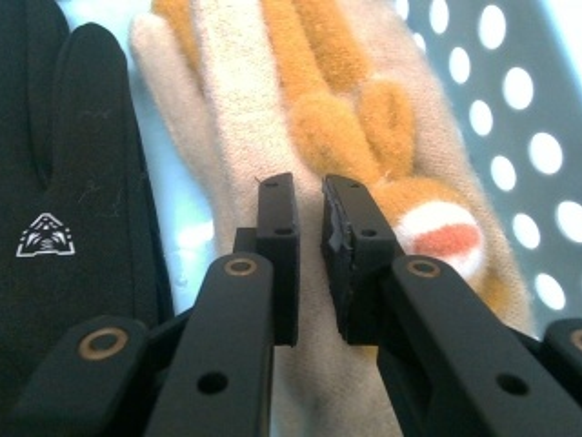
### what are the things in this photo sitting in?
a light blue plastic basket with round holes

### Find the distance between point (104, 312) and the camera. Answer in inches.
approximately 5 inches

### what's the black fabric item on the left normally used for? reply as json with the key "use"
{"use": "covering and warming or protecting a hand"}

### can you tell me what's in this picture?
a black gripper is held over a cream glove with a fuzzy orange animal design, next to a black glove with a white logo, in a light blue basket.

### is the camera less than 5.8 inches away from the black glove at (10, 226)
yes

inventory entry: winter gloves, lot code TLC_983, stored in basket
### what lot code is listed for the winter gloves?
TLC_983

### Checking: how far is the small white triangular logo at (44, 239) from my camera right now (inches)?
approximately 4 inches

